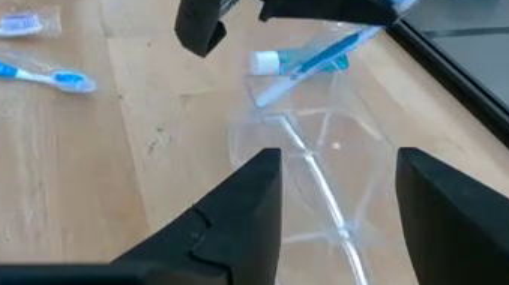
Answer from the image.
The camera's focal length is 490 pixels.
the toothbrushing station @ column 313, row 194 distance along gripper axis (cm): 18.9
